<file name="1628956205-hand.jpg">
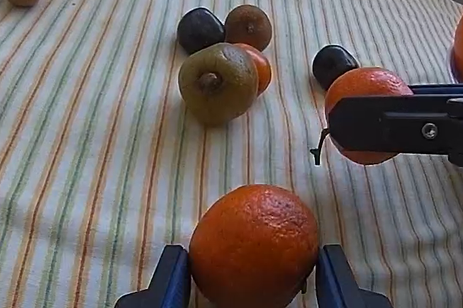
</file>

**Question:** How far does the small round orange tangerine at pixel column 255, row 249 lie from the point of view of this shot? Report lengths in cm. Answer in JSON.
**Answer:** {"value_cm": 10.9}

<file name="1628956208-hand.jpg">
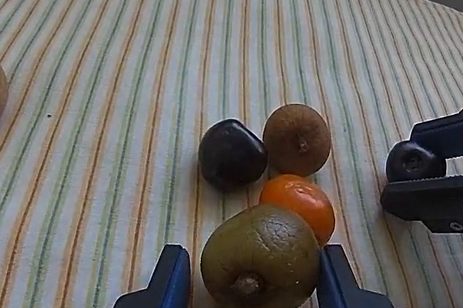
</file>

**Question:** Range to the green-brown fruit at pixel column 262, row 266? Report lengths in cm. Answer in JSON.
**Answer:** {"value_cm": 10.4}

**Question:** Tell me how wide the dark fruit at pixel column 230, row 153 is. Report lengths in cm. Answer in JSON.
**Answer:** {"value_cm": 2.3}

